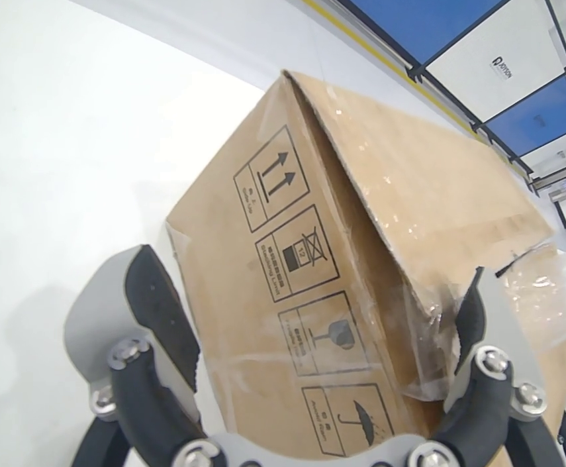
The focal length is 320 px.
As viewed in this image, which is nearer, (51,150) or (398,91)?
(51,150)

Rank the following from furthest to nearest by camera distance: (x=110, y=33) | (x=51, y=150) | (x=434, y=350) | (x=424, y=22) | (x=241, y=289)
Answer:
1. (x=424, y=22)
2. (x=110, y=33)
3. (x=51, y=150)
4. (x=241, y=289)
5. (x=434, y=350)

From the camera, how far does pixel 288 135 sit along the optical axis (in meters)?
0.14

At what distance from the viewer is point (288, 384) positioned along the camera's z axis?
0.16 m

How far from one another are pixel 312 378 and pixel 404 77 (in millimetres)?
3106

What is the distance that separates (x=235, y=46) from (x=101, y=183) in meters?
1.44

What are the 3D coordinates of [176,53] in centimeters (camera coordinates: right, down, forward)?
(-10.5, -17.7, 32.8)

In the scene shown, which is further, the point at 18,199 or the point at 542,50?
the point at 542,50

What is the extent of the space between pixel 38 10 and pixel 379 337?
13.57 inches

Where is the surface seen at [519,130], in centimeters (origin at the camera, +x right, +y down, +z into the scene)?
(284.2, -125.2, 354.8)

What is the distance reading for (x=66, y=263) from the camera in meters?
0.21

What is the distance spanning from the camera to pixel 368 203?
0.12m

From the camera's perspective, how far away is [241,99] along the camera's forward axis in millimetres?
360

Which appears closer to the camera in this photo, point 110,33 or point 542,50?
point 110,33

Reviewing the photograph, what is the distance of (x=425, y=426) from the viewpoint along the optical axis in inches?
4.24

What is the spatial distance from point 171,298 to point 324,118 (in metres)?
0.09

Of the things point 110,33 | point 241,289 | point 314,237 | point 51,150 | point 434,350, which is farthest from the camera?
point 110,33

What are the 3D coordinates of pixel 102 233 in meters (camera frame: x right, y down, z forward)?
(-0.123, 0.000, 0.227)

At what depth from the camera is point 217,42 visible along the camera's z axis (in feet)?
4.54

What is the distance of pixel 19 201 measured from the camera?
8.14 inches

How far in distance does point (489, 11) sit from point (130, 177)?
308.7 cm

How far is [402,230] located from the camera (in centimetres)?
12.9
